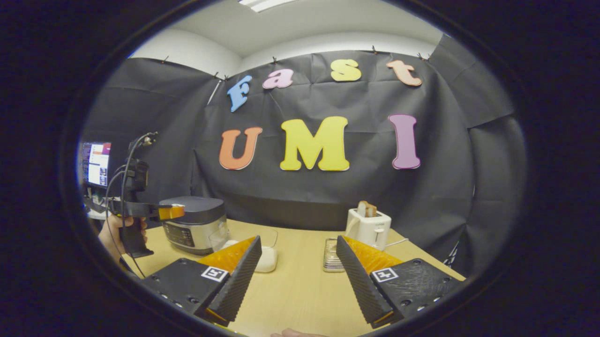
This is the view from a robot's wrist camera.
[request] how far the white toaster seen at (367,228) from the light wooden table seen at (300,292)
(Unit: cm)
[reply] 31.1 centimetres
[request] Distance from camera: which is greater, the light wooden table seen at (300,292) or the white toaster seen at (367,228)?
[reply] the white toaster
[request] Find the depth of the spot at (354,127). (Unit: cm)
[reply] 67.0 centimetres
